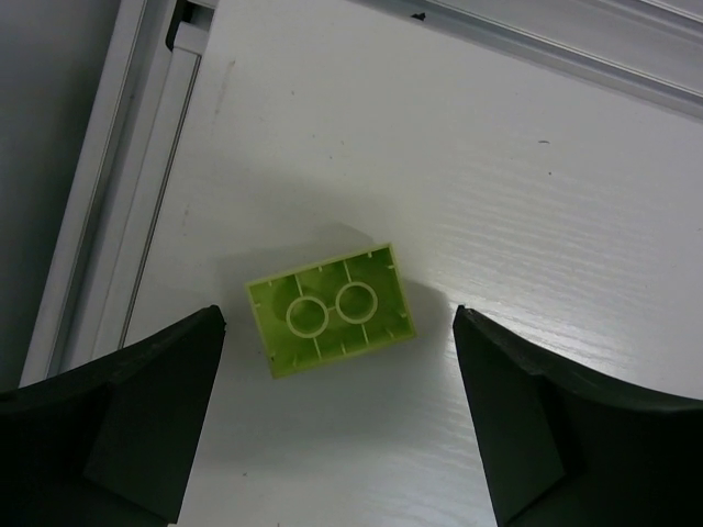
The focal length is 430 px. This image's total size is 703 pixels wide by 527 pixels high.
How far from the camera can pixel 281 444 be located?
15.6cm

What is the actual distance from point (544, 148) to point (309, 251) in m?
0.096

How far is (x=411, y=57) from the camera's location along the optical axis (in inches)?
6.06

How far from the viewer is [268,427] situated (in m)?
0.155

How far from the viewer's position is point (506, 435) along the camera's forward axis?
99mm

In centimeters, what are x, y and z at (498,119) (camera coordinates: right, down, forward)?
(5.3, -5.3, 15.8)

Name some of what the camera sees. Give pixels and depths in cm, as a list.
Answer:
- yellow-green lego (331, 311): 13.8 cm
- metal rail (122, 165): 14.8 cm

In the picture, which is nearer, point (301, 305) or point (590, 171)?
point (301, 305)

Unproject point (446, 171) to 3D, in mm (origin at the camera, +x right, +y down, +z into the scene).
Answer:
(33, -34, 157)

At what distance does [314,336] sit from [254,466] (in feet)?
0.194

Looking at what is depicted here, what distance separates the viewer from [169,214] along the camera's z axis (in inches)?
5.85

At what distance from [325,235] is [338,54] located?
0.064m

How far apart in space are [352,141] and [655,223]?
122 millimetres

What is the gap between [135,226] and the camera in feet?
0.487

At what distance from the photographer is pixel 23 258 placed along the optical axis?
165 mm

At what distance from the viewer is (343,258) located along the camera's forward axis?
0.457 ft
